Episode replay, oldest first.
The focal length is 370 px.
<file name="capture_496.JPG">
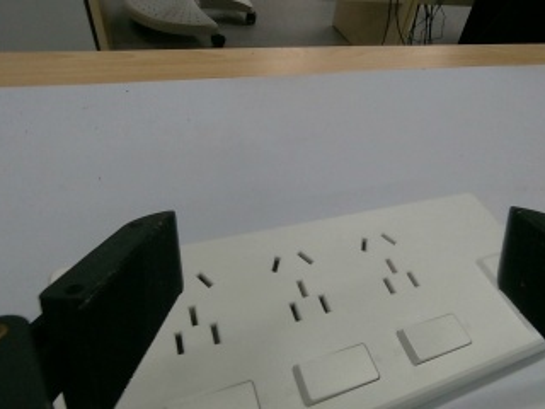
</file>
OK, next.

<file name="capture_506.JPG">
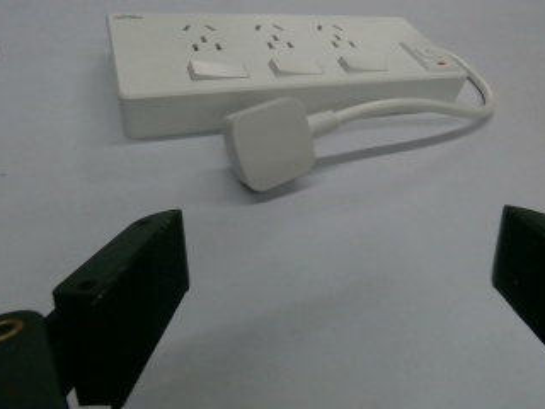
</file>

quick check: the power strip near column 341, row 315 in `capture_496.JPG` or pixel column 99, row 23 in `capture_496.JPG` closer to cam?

The power strip near column 341, row 315 in `capture_496.JPG`

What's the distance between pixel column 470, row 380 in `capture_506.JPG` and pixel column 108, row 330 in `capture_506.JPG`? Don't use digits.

Twelve centimetres

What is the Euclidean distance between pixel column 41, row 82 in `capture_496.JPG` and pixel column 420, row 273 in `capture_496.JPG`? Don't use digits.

Thirty-three centimetres

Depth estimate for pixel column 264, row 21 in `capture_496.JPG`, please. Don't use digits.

One hundred ninety-seven centimetres

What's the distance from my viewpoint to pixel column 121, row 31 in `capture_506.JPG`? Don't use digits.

Twenty-one centimetres

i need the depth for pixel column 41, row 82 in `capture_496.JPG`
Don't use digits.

Thirty-two centimetres

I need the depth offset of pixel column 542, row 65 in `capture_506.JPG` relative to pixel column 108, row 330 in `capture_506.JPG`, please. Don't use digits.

Twenty-six centimetres

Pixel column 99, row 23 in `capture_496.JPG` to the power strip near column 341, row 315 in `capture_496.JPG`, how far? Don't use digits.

One hundred thirty-nine centimetres

